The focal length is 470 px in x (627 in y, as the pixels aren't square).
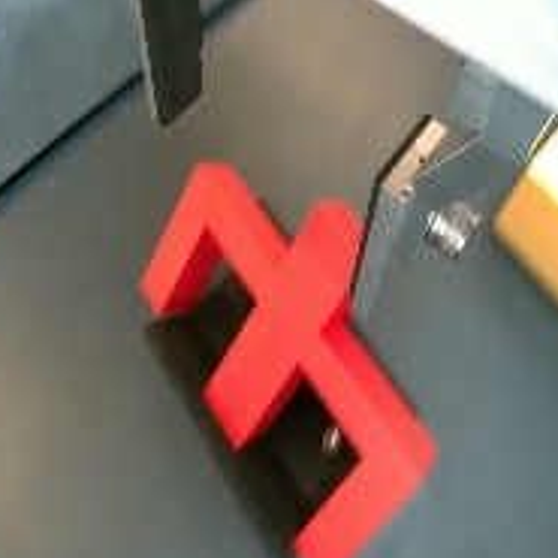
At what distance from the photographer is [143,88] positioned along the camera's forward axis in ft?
1.15

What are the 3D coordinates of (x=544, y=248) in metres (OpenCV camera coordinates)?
(0.154, -0.013, 0.287)

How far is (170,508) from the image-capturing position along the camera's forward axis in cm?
26.3

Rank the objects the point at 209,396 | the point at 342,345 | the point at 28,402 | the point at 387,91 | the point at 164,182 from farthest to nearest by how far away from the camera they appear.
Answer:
the point at 387,91 > the point at 164,182 > the point at 28,402 > the point at 209,396 > the point at 342,345

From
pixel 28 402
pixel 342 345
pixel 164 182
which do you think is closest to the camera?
pixel 342 345

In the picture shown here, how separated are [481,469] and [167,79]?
9.03 inches

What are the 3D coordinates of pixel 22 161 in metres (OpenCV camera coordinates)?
(-0.182, -0.063, 0.319)

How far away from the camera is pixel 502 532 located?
10.28 inches

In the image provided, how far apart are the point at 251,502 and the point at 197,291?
101 mm

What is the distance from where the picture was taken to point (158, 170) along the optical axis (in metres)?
0.33

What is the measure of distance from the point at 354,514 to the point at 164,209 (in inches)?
7.62

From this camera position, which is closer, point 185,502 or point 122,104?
point 185,502

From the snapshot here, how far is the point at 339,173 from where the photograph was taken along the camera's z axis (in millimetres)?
329

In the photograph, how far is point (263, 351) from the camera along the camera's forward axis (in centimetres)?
23.2

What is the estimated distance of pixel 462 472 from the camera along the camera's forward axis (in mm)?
271

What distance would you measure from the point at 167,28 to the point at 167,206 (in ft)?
0.60

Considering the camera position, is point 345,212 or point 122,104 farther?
point 122,104

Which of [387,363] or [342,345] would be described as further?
[387,363]

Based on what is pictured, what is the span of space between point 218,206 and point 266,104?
0.13 metres

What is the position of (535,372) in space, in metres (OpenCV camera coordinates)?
(0.150, 0.041, 0.288)

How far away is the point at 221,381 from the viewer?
0.808 feet

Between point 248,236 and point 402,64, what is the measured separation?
193 mm

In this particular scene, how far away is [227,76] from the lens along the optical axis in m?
0.35
